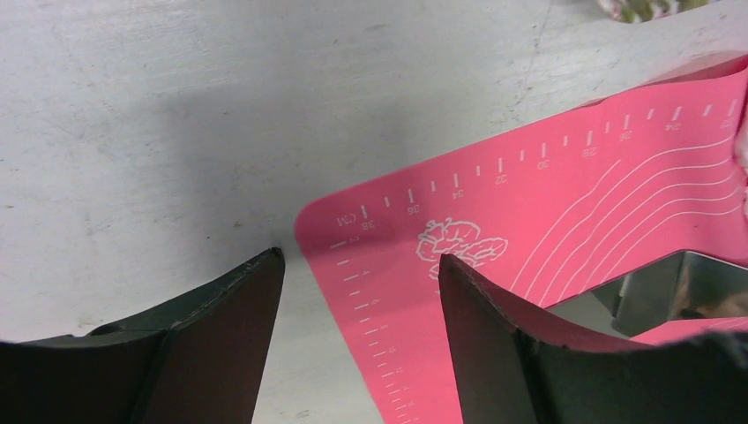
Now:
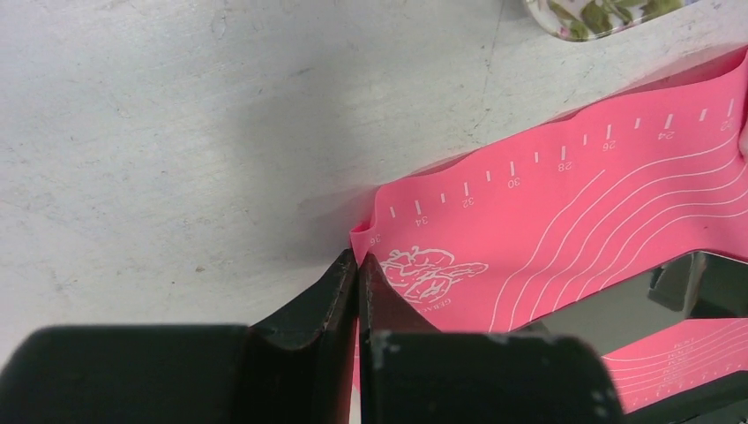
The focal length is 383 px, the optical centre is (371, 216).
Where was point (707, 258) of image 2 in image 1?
[695, 258]
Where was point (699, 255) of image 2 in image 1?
[688, 255]
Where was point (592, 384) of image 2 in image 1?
on the gripper
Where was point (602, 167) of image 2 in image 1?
[618, 156]
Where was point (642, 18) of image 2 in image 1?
[677, 9]
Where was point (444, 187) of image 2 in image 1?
[481, 161]
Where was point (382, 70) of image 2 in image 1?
[446, 36]
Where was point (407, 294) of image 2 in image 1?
[432, 269]
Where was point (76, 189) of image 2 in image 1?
[134, 122]
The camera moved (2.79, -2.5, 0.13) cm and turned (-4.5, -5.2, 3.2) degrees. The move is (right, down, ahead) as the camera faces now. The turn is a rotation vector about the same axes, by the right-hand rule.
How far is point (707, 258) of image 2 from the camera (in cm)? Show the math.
Match in image 1: (695, 258)
Lens distortion: small
Without the rotation = (695, 258) rotated by (4.5, 5.2, -3.2) degrees = (759, 209)
Shift in x = 759 - 707 = 52 px
Pixels from centre = 759 - 371 = 388 px
Depth = (focal length × move right - pixels from centre × move ahead) / shift = (383 × 2.79 - 388 × 0.13) / 52 = (1068.57 - 50.44) / 52 = 1018.13 / 52 = 19.6 cm
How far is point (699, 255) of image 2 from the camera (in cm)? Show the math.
Match in image 1: (688, 255)
Lens distortion: small
Without the rotation = (688, 255) rotated by (4.5, 5.2, -3.2) degrees = (751, 207)
Shift in x = 751 - 699 = 52 px
Pixels from centre = 751 - 371 = 380 px
Depth = (focal length × move right - pixels from centre × move ahead) / shift = (383 × 2.79 - 380 × 0.13) / 52 = (1068.57 - 49.4) / 52 = 1019.17 / 52 = 19.6 cm
